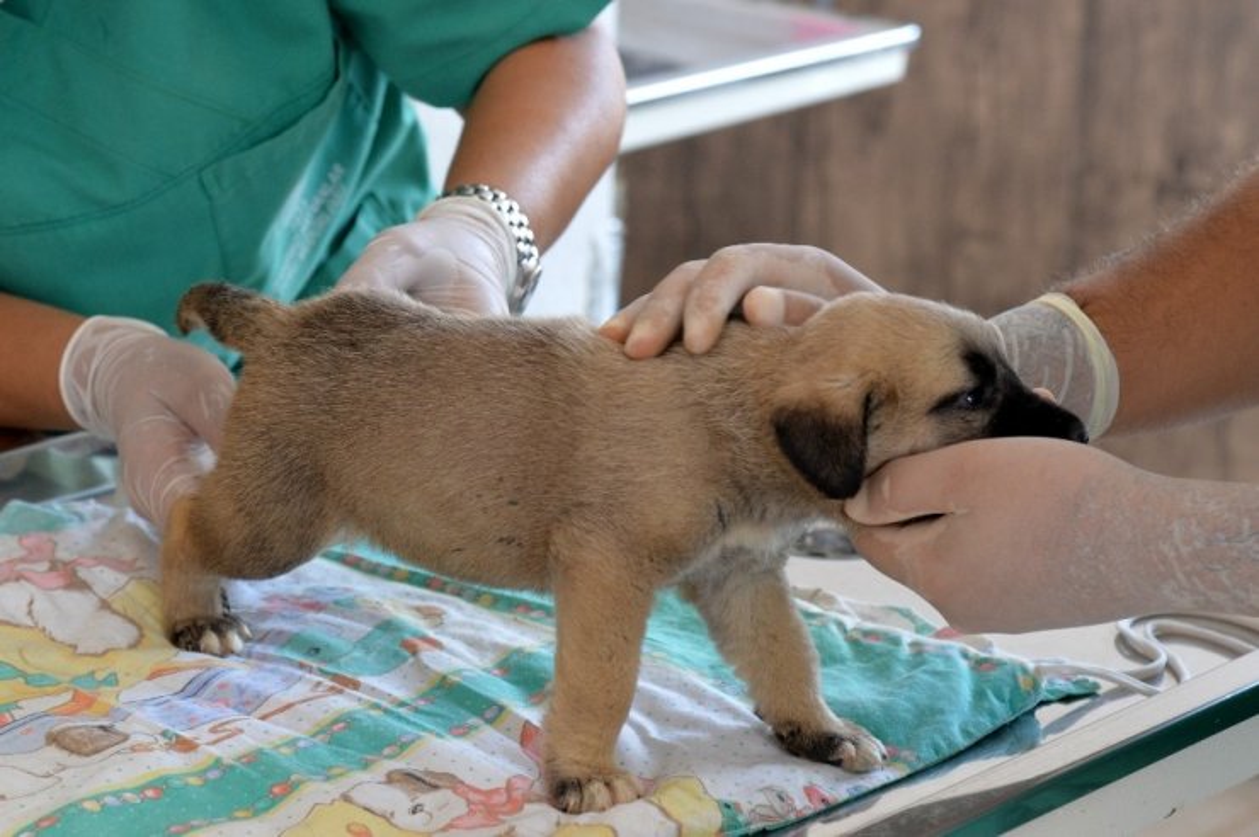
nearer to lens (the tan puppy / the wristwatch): The tan puppy.
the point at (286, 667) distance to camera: 110.8 centimetres.
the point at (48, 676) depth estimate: 108.7 centimetres.
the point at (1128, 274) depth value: 123.0 centimetres.
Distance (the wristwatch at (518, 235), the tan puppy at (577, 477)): 29.0 centimetres.
